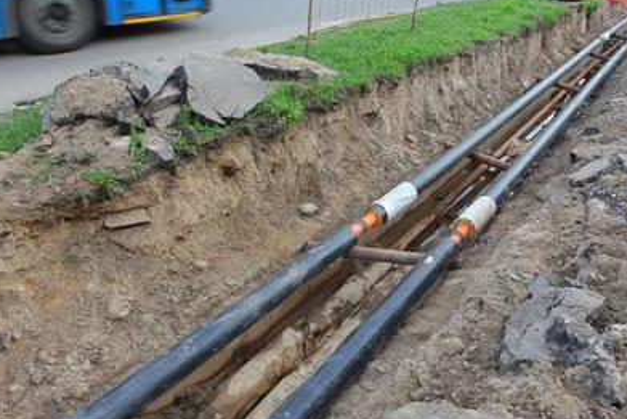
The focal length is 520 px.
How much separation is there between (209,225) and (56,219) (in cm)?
119

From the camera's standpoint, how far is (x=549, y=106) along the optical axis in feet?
28.7

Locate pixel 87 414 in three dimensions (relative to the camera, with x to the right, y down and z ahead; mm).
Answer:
(-1125, 1036, 2780)

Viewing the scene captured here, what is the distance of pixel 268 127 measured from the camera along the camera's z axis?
5063 millimetres

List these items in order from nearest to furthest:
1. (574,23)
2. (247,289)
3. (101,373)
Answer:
(101,373) → (247,289) → (574,23)

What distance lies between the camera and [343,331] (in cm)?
440

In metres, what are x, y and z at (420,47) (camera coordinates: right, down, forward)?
(1.56, -2.34, 7.31)

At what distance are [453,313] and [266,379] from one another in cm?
151

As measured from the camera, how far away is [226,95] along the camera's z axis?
16.3 feet

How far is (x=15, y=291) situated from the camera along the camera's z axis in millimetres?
3777

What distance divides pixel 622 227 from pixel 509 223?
1188mm

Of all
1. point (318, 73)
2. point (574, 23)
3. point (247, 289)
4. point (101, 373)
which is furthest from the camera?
point (574, 23)

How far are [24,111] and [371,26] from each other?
18.0 feet

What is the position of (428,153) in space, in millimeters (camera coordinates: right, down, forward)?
(1566, -759, 6841)

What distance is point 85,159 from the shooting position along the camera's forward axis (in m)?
4.22

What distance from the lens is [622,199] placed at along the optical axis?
176 inches

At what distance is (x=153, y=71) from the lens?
4.93 m

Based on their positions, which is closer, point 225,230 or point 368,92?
point 225,230

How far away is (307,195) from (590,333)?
3279mm

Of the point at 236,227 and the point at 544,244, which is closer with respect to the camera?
the point at 544,244

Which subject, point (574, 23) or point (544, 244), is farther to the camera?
point (574, 23)

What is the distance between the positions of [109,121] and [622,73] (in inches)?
399

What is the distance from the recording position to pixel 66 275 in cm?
400
